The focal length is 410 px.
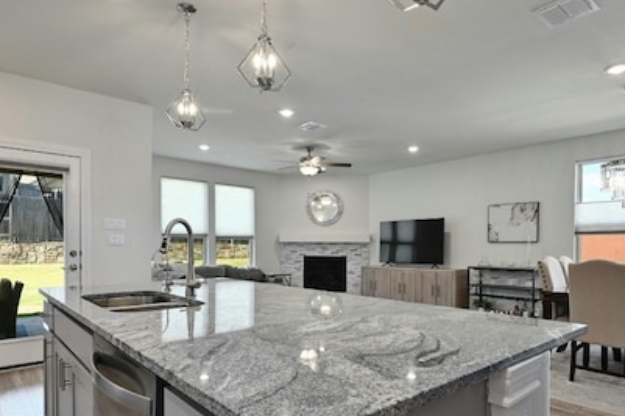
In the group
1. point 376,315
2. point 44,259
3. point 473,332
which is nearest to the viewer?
point 473,332

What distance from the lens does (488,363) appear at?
3.02 ft

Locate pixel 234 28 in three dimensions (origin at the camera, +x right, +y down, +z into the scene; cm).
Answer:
(-54, -123, 294)

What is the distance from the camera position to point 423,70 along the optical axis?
3588 millimetres

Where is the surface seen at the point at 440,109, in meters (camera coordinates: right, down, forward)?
(1.41, -1.06, 4.59)

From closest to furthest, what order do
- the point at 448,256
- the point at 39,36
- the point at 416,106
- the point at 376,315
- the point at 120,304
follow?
the point at 376,315, the point at 120,304, the point at 39,36, the point at 416,106, the point at 448,256

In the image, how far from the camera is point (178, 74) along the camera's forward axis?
365 cm

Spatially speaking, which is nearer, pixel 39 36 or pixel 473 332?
pixel 473 332

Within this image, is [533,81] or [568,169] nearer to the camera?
[533,81]

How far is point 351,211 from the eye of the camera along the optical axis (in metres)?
8.57

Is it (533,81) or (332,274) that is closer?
(533,81)

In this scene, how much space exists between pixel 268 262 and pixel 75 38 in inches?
224

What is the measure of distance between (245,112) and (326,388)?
14.2 feet

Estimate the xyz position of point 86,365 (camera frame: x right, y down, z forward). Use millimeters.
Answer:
(-814, 570, 1415)

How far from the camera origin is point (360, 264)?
8397 mm

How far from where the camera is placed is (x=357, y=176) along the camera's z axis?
868cm

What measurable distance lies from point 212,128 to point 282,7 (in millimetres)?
2894

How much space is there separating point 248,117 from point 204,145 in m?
1.56

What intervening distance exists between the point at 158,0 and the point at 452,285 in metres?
5.86

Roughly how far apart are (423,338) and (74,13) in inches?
116

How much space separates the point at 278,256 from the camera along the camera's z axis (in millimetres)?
8361

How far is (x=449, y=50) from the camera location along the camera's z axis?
3.22 metres

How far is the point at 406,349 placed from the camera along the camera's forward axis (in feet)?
3.41
